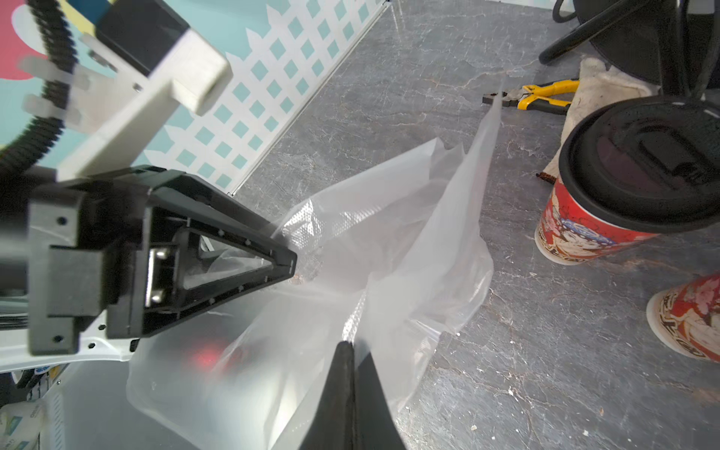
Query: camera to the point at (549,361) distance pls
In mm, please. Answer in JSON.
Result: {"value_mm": 276}
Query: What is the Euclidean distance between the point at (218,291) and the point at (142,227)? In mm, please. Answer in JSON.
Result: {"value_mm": 50}
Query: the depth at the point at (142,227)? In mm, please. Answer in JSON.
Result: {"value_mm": 118}
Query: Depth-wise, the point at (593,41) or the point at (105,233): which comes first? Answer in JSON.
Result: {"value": "point at (105,233)"}
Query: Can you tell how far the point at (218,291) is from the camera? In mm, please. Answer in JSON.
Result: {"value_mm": 146}
